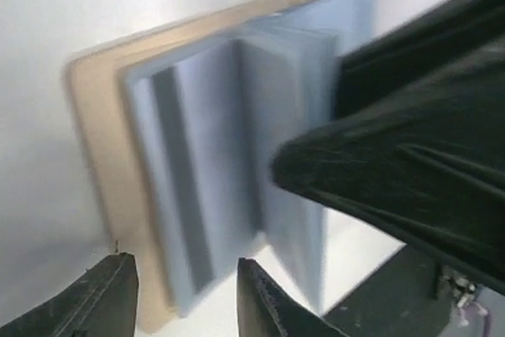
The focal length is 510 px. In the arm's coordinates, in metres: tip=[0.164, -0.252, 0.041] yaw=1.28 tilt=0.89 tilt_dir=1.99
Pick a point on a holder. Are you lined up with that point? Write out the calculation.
Holder: at (96, 151)
Spot straight below the gripper: (122, 231)
Offset right in the image ~ -0.007 m
Offset up in the image ~ 0.029 m
Image right, in the arm's axes = (cos(yaw), sin(yaw)) = (cos(1.28), sin(1.28)) = (0.287, 0.958)
Image up, in the arm's axes = (-sin(yaw), cos(yaw)) = (-0.958, 0.287)
Move = offset right * image right + offset up * image up = -0.007 * (0.287, 0.958) + 0.029 * (-0.958, 0.287) = (-0.030, 0.002) m
Goal = tip + move = (0.164, -0.252) + (-0.030, 0.002) = (0.134, -0.250) m
Length of the move = sqrt((-0.030)**2 + 0.002**2) = 0.030 m
Lined up (within 0.02 m)? 0.030 >= 0.02, so no
